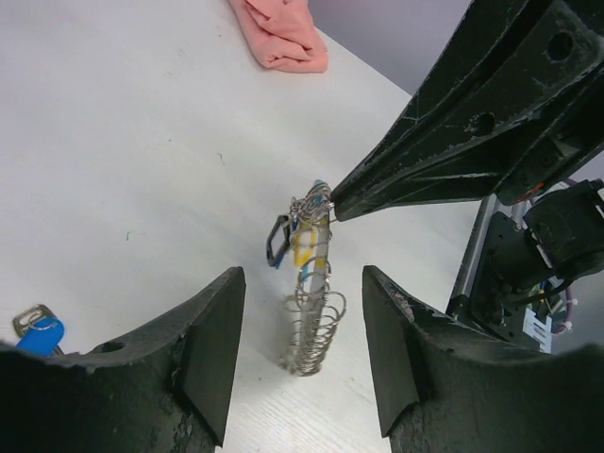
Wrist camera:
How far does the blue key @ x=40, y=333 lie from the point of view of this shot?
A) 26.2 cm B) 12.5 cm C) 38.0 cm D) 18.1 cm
A)

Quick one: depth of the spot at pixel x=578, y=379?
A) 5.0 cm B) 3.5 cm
B)

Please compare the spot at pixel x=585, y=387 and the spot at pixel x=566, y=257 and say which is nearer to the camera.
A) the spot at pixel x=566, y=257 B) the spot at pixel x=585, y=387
B)

